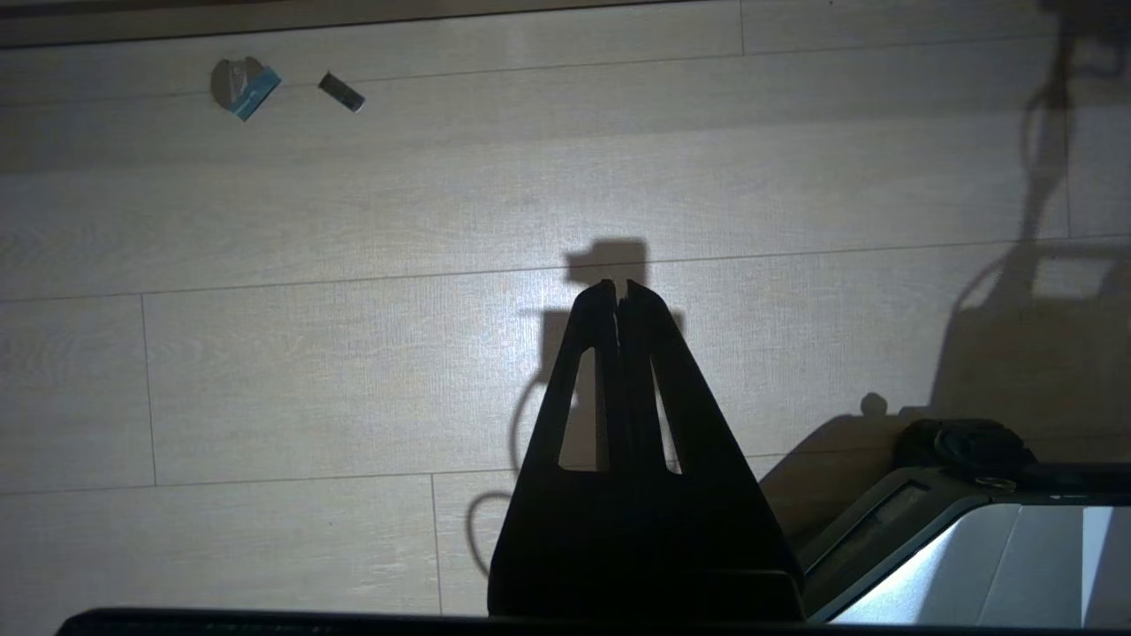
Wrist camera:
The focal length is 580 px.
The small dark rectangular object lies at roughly 0.57 m from the camera.
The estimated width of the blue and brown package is 0.06 m.
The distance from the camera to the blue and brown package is 0.57 m.
